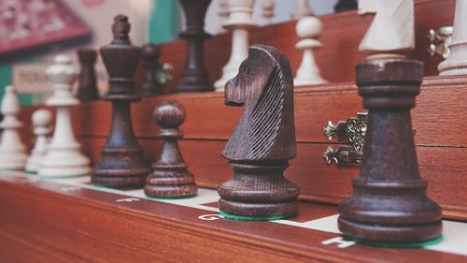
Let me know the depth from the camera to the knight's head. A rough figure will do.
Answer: 0.29 meters.
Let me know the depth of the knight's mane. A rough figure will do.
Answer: 0.29 meters.
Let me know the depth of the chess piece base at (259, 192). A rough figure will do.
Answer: 0.29 meters.
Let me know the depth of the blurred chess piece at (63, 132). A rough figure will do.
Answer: 0.45 meters.
